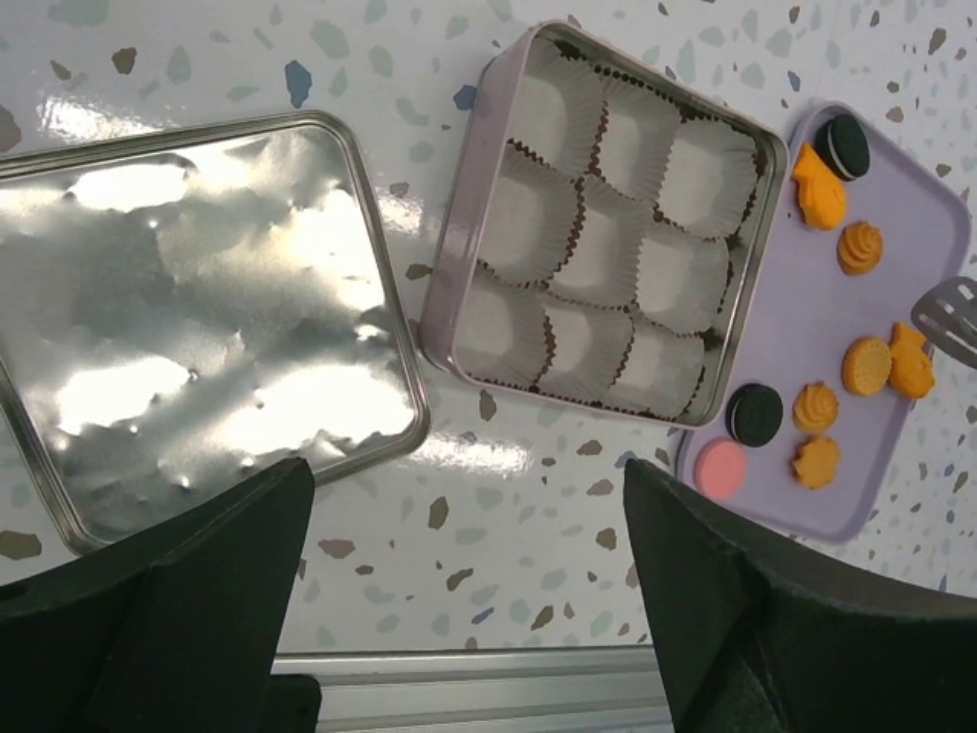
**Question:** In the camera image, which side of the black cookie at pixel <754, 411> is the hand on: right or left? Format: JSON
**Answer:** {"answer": "left"}

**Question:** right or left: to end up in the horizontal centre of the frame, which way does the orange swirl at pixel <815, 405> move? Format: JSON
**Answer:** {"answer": "left"}

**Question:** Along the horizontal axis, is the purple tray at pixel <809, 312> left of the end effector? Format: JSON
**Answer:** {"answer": false}

